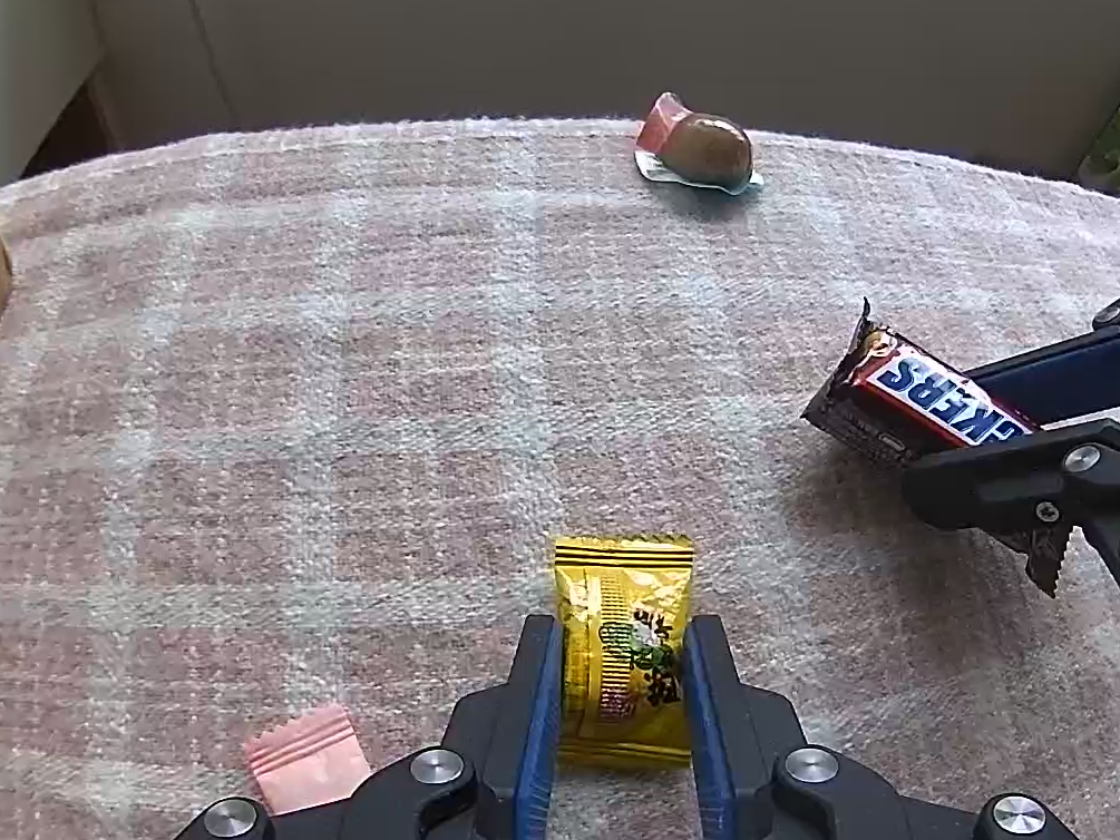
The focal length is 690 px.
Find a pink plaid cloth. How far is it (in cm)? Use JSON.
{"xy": [299, 396], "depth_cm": 14.7}
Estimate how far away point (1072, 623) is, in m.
0.150
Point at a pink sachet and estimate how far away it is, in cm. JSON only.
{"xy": [304, 762], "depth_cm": 10.8}
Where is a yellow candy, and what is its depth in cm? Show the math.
Pixel: (621, 592)
Edge pixels: (623, 538), (623, 765)
Size in pixels = 765 − 538 = 227 px
Actual size ≈ 4.4 cm
Depth = focal length × actual size ÷ size in pixels = 690 × 4.4 ÷ 227 = 13.4 cm
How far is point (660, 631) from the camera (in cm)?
12.0
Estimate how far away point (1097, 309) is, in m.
0.214
